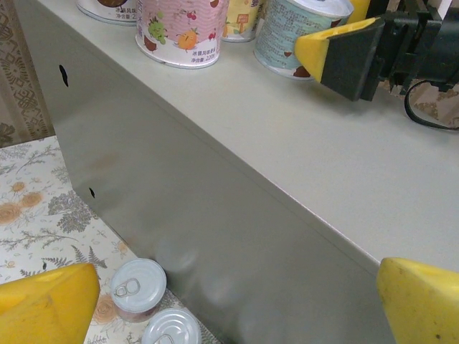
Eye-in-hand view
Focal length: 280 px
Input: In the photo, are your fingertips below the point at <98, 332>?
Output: no
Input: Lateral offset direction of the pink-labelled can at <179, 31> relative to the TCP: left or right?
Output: left
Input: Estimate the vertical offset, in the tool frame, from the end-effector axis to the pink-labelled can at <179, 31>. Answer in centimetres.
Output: up 7.6 cm
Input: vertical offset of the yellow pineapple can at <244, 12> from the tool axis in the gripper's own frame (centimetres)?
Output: up 9.4 cm
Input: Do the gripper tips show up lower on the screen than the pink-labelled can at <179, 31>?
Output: yes
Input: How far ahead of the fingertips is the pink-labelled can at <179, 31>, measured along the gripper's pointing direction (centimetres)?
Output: 16.7 cm
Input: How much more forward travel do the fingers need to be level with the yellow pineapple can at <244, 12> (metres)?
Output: 0.234 m
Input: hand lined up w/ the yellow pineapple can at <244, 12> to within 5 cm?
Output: no
